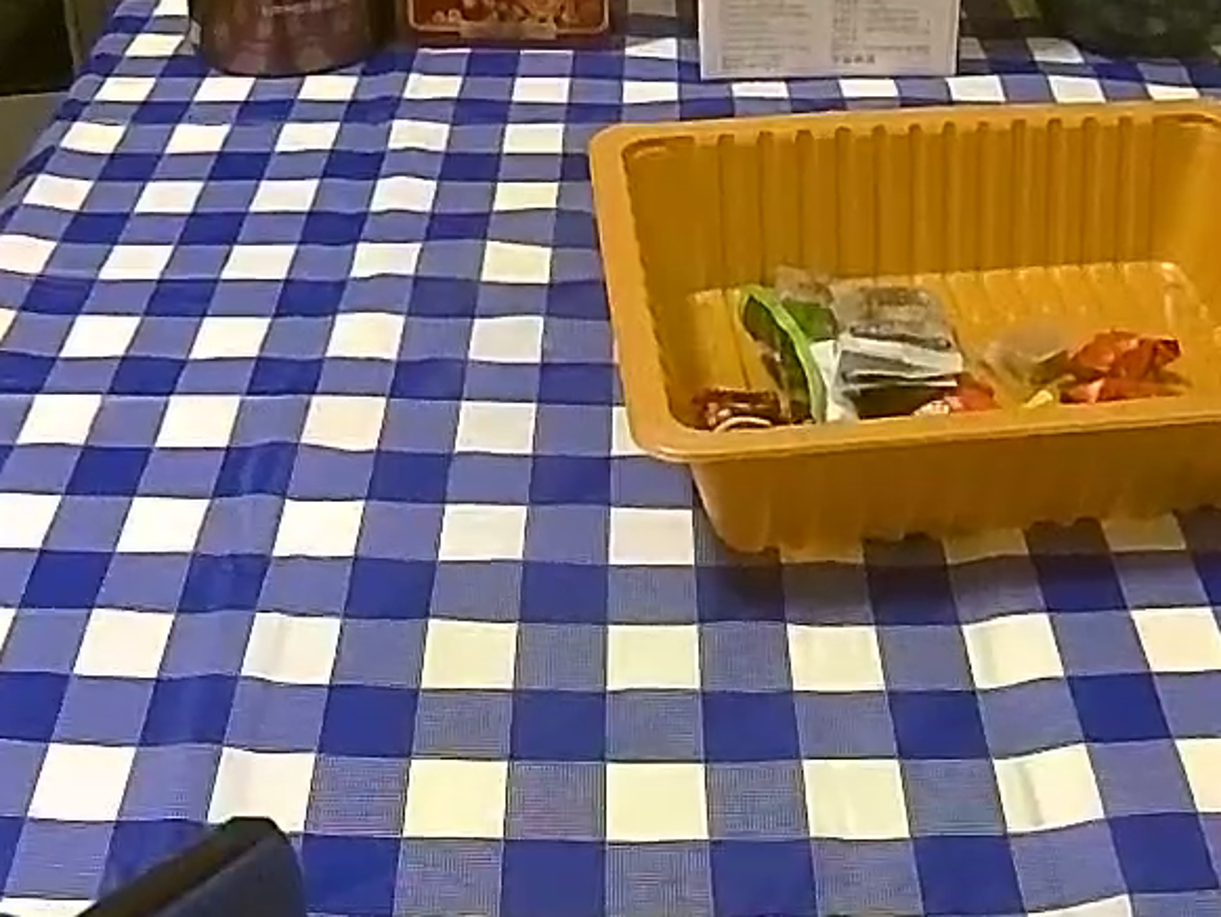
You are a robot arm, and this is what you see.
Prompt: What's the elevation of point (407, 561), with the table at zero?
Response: Around 0.0 cm

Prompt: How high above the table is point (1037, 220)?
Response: Around 1.9 cm

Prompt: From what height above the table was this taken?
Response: Around 34.0 cm

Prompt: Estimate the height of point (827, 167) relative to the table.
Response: Around 4.3 cm

